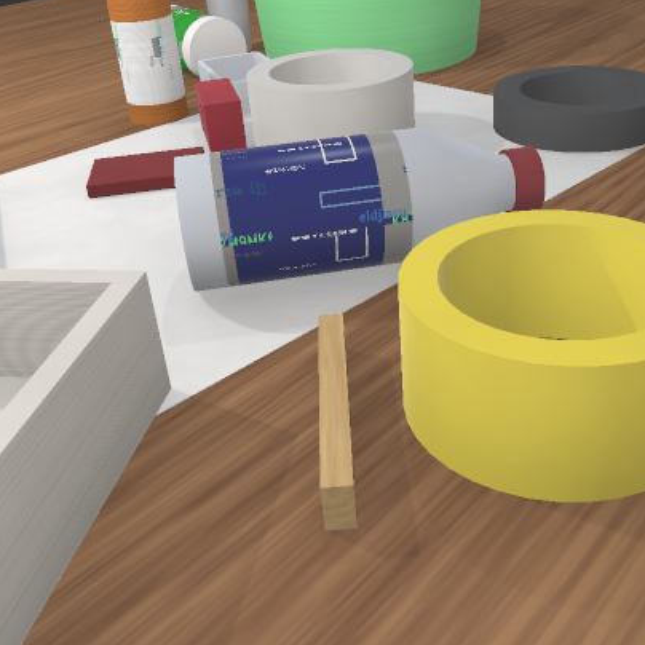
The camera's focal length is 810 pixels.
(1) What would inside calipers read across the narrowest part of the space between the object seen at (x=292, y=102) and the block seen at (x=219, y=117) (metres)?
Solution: 0.006
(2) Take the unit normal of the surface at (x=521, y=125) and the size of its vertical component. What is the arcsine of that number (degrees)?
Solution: 0
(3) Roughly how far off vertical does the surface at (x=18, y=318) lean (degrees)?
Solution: 0
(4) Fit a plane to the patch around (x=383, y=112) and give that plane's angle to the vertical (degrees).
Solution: 0
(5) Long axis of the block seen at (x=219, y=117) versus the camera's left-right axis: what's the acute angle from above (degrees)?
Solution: 77
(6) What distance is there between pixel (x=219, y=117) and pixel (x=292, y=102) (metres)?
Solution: 0.069
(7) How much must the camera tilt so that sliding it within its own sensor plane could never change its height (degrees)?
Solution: 59
